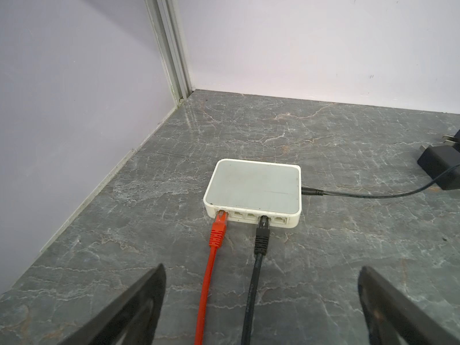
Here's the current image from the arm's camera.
The estimated width of the small white plastic switch box is 7.1 cm.
The actual length of the small white plastic switch box is close to 10.3 cm.
Along the camera's viewing axis, the small white plastic switch box is 21.5 cm out.
The direct distance between the plug at (440, 157) and the small white plastic switch box at (251, 189) works out to 23.6 cm.
The plug at (440, 157) sits 24.0 cm from the camera.
